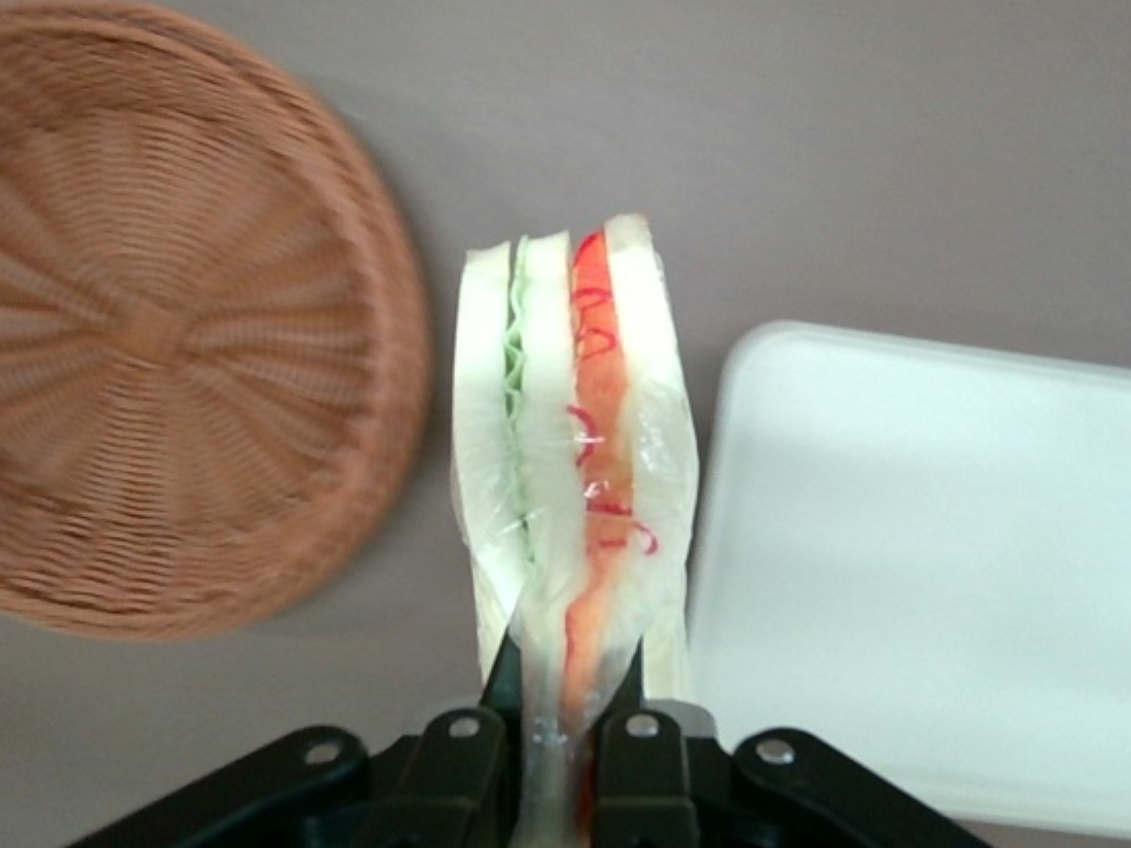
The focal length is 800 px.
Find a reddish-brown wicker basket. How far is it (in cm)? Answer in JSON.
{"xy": [161, 315], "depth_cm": 40.1}
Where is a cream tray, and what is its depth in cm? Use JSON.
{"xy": [1002, 583], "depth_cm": 44.6}
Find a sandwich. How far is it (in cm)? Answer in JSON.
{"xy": [570, 462], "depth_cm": 15.4}
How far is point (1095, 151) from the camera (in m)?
0.412
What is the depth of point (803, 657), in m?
0.450
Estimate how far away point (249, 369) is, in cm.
40.5
